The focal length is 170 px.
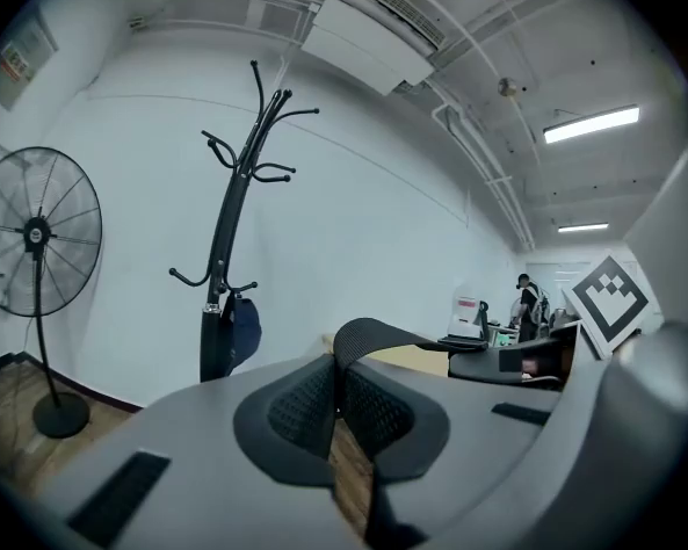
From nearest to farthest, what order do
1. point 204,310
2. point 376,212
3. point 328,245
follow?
point 204,310 < point 328,245 < point 376,212

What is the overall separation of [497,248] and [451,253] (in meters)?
2.42

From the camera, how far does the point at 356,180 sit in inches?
53.37

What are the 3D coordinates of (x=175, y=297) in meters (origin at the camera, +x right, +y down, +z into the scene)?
(-0.926, 0.130, 0.738)

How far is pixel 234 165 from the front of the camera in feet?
1.33

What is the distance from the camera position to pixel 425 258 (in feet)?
5.93

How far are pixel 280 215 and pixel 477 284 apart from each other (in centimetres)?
317.3

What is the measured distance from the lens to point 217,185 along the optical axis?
84.3cm

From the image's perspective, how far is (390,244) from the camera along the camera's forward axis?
5.036 ft

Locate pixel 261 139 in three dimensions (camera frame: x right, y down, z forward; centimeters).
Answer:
(-25.8, -43.0, 44.0)

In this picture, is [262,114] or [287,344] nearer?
[262,114]

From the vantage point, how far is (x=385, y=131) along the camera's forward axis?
60.61 inches

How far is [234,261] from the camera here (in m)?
0.92

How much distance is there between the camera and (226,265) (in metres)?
0.43

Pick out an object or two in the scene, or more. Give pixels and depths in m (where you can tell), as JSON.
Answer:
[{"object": "coat rack", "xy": [233, 224], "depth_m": 0.437}, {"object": "pedestal fan", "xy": [34, 236]}]

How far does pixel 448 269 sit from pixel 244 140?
2.47 meters

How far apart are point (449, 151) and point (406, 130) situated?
1.14 meters

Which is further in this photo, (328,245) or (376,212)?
(376,212)
